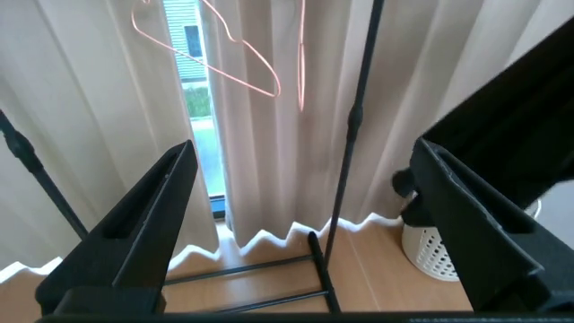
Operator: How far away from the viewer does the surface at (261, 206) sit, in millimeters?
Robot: 1235mm
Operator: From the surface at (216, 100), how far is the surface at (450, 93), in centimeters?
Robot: 75.6cm
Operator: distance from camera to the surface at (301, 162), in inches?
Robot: 44.1in
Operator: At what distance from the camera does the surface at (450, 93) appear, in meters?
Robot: 0.969m
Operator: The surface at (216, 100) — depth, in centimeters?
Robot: 79.6cm
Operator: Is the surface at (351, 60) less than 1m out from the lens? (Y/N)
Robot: Y
